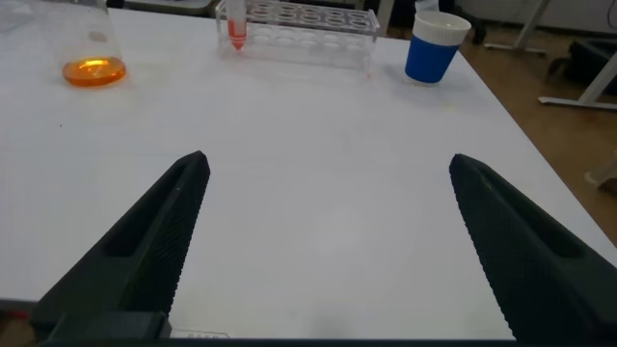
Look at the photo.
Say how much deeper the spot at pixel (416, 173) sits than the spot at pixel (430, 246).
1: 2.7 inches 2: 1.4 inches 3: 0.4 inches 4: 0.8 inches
1
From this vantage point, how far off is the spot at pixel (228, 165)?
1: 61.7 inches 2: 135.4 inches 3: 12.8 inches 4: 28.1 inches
3
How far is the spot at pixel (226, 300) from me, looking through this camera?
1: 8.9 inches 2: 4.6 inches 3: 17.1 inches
1
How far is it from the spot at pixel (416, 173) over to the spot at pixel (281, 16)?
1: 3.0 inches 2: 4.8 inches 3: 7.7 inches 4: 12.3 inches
4
